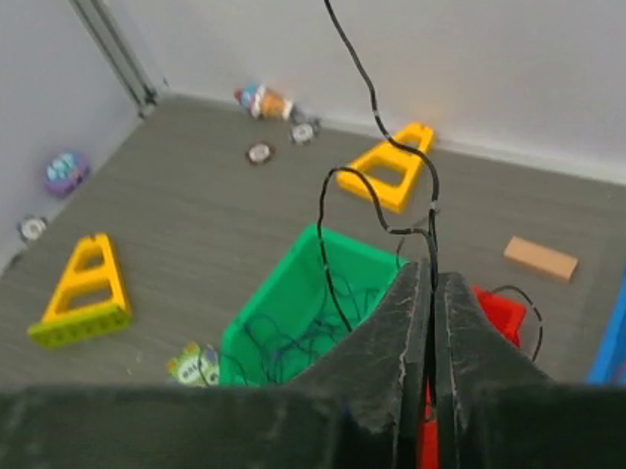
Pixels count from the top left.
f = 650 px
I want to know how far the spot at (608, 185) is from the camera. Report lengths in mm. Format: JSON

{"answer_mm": 694}

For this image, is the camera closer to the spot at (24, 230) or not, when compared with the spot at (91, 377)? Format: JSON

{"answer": false}

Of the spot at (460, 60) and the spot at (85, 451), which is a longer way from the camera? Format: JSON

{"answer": "spot at (460, 60)"}

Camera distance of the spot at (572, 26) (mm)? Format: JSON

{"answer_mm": 597}

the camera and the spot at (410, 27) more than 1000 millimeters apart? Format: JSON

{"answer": false}

